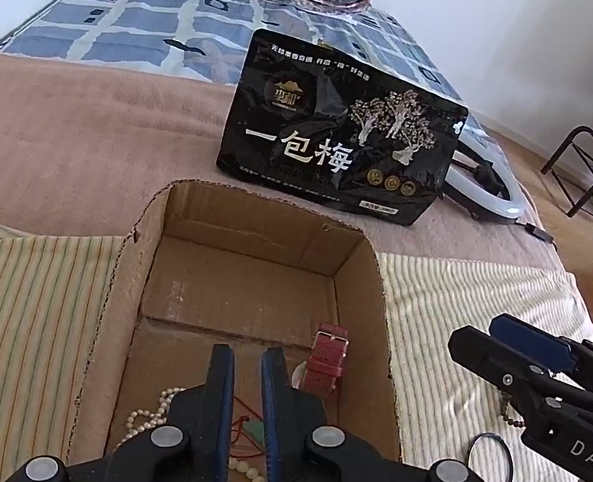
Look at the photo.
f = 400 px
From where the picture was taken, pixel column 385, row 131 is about 0.394 m away.
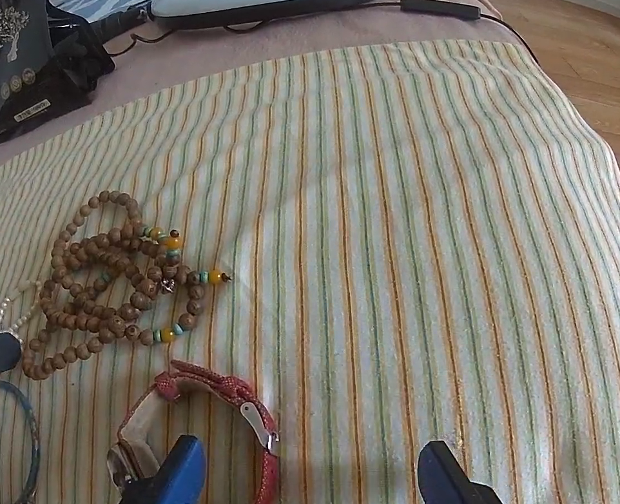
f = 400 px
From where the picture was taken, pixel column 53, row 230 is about 0.201 m away.
